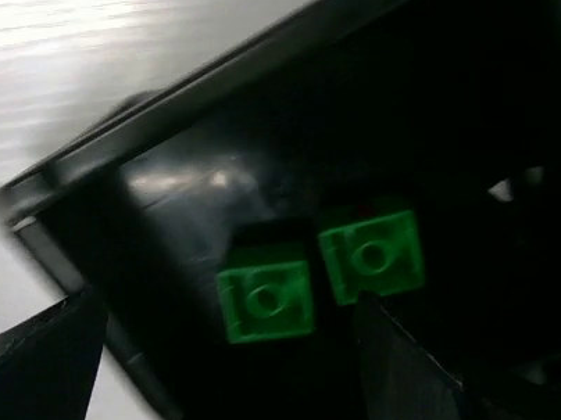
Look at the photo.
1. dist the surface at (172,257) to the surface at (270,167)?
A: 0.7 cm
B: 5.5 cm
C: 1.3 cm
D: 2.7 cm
B: 5.5 cm
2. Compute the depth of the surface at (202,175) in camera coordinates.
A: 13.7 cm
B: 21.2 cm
B: 21.2 cm
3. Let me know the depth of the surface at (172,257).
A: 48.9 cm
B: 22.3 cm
B: 22.3 cm
